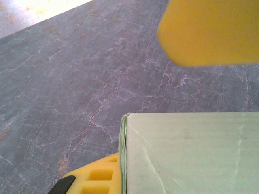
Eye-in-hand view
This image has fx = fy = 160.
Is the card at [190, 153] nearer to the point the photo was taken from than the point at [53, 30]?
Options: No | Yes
Yes
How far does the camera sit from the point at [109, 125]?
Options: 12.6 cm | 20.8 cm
20.8 cm
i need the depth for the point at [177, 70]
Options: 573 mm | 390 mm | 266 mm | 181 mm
266 mm
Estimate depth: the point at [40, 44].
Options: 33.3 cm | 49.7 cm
33.3 cm
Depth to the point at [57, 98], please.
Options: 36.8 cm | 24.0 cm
24.0 cm
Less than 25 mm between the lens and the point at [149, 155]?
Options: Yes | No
No
